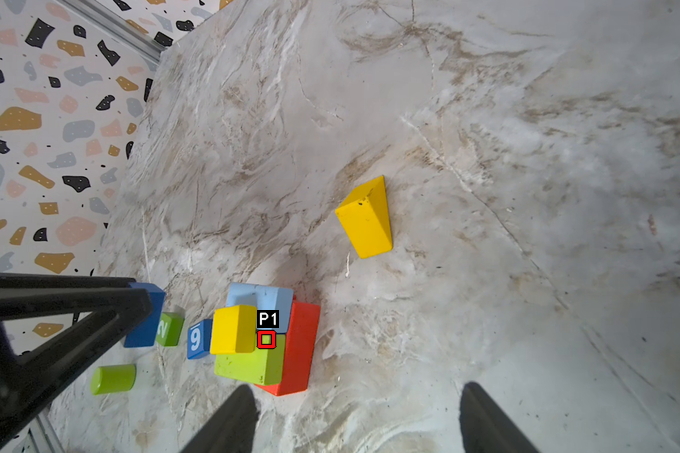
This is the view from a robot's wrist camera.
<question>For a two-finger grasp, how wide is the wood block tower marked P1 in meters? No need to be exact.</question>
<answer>0.07</answer>
